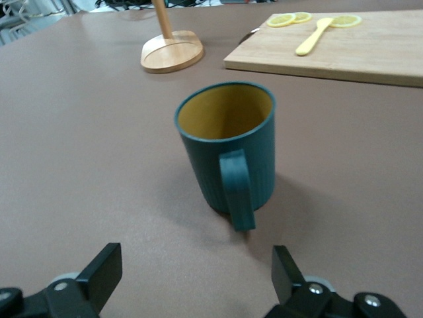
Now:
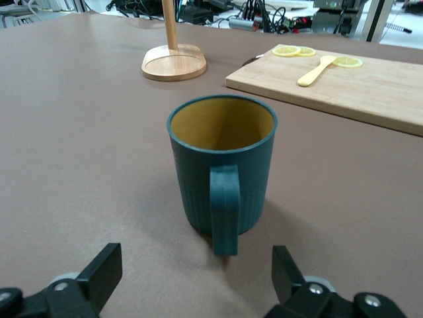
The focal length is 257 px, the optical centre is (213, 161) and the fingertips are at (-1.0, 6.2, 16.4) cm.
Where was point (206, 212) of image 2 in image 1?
[223, 194]
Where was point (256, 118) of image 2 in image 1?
[255, 101]
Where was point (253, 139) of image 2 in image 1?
[256, 121]
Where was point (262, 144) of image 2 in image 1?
[264, 126]
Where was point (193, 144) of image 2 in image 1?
[201, 136]
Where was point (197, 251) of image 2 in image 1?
[219, 229]
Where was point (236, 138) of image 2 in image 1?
[240, 121]
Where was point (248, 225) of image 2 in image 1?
[262, 200]
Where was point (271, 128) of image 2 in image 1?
[271, 109]
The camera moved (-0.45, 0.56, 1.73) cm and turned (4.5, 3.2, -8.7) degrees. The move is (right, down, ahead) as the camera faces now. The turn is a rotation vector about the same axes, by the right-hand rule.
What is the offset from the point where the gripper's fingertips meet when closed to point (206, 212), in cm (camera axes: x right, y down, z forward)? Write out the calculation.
Match in image 1: (223, 194)
Lens distortion: small
With the camera's turn undone = (223, 194) rotated by (-4.5, -3.2, 8.7) degrees = (202, 215)
Shift in x = 202 − 206 = -4 px, too small to triangulate
Depth ≈ 20.1 cm
Right of the camera = (x − centre x) × depth ÷ focal length = (206 − 213) × 20.1 ÷ 257 = -0.5 cm
Down from the camera = (y − centre y) × depth ÷ focal length = (212 − 161) × 20.1 ÷ 257 = 4.0 cm
Offset = (right, down, depth) − fingertips = (-0.5, 4.0, 20.1) − (-1.0, 6.2, 16.4) = (0.5, -2.2, 3.7) cm
Would the fingertips close on that exact spot? no
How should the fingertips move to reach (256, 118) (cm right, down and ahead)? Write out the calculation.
Match in image 1: (255, 101)
Lens distortion: small, but the parallax is too slight for a reliable depth
Depth ≈ 21.9 cm
Right of the camera = (x − centre x) × depth ÷ focal length = (256 − 213) × 21.9 ÷ 257 = 3.7 cm
Down from the camera = (y − centre y) × depth ÷ focal length = (118 − 161) × 21.9 ÷ 257 = -3.7 cm
Offset = (right, down, depth) − fingertips = (3.7, -3.7, 21.9) − (-1.0, 6.2, 16.4) = (4.7, -9.9, 5.5) cm
Would the fingertips close on that exact spot? no
